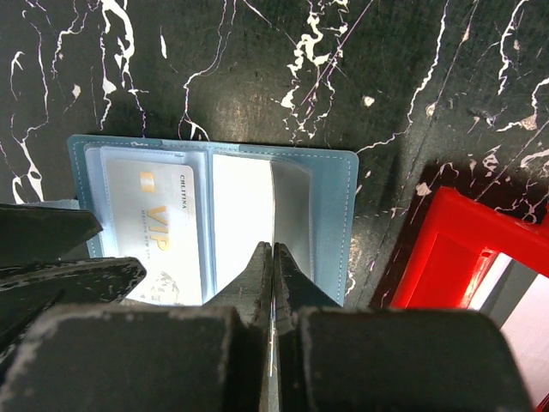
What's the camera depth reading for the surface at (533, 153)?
Approx. 142 millimeters
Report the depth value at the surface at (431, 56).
Approx. 139 millimeters
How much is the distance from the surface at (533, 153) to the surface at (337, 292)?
Approx. 113 millimeters
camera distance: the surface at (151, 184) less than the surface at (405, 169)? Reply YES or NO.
NO
